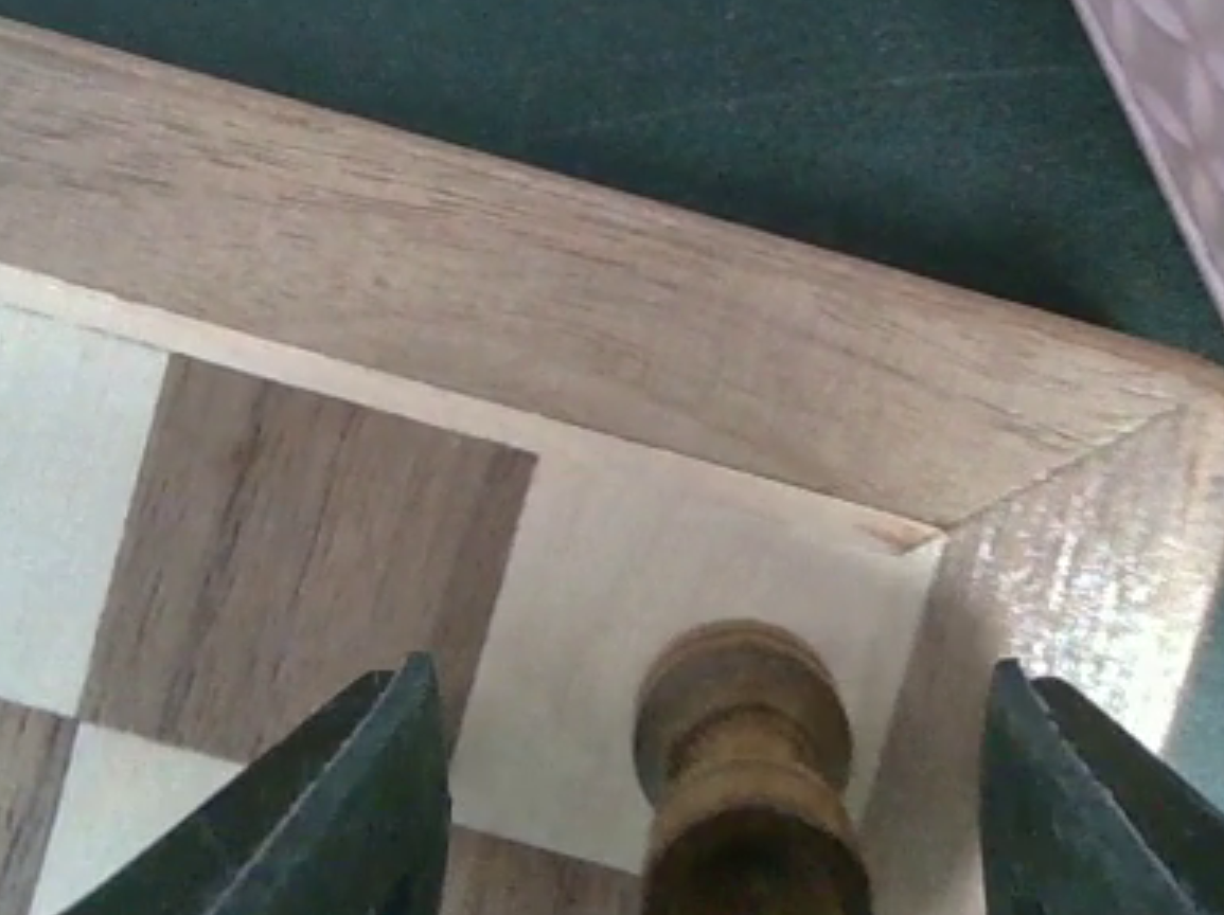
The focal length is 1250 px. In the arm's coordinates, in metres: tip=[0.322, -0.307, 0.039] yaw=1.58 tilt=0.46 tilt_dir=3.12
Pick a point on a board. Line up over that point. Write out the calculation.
Board: at (484, 271)
Where the gripper would land: (718, 741)
Error right in the image ≈ -0.019 m
Error up in the image ≈ 0.036 m
Image right, in the arm's axes = (cos(yaw), sin(yaw)) = (cos(1.58), sin(1.58)) = (-0.009, 1.000)
Image up, in the arm's axes = (-sin(yaw), cos(yaw)) = (-1.000, -0.009)
Move = error right * image right + error up * image up = -0.019 * (-0.009, 1.000) + 0.036 * (-1.000, -0.009) = (-0.036, -0.019) m
New position = tip + move = (0.322, -0.307) + (-0.036, -0.019) = (0.286, -0.326) m
Distance to move = sqrt((-0.036)^2 + (-0.019)^2) = 0.041 m
Already lined up (within 0.02 m)? 0.041 >= 0.02, so no
